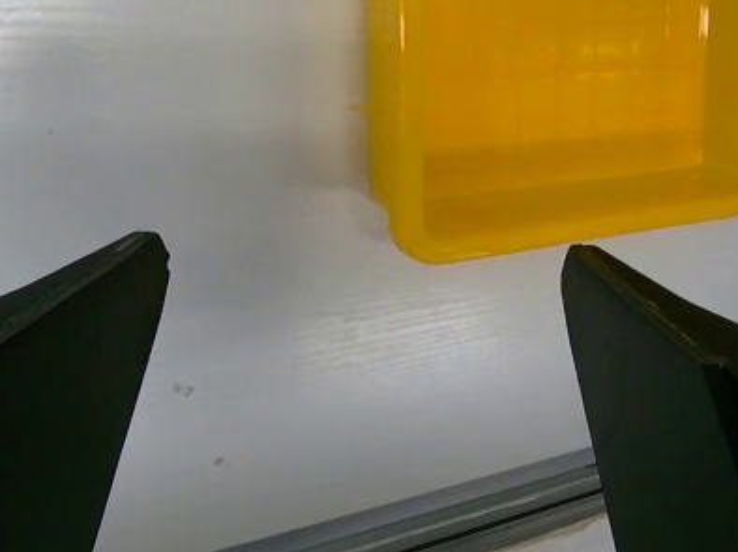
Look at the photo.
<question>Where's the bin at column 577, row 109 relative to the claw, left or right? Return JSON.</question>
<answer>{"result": "right"}</answer>
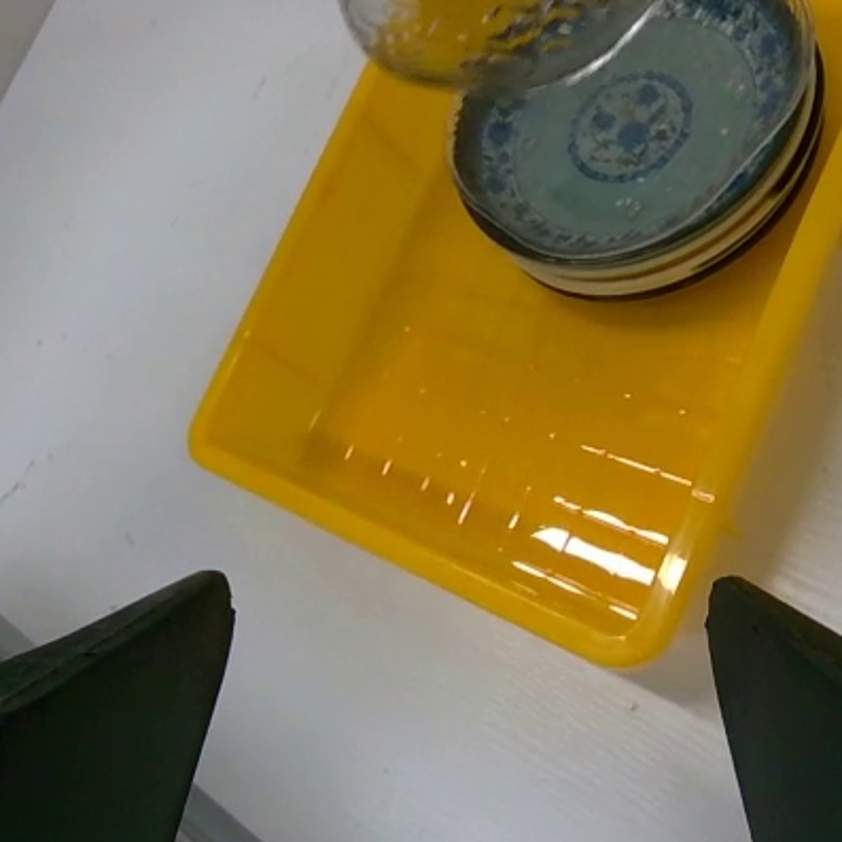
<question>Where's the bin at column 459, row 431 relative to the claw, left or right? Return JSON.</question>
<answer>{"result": "left"}</answer>
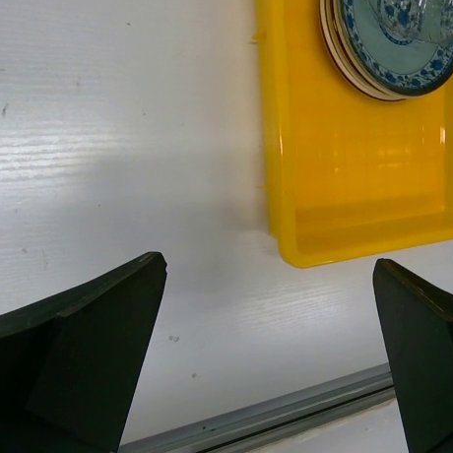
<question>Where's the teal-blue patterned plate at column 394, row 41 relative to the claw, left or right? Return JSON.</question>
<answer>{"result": "right"}</answer>
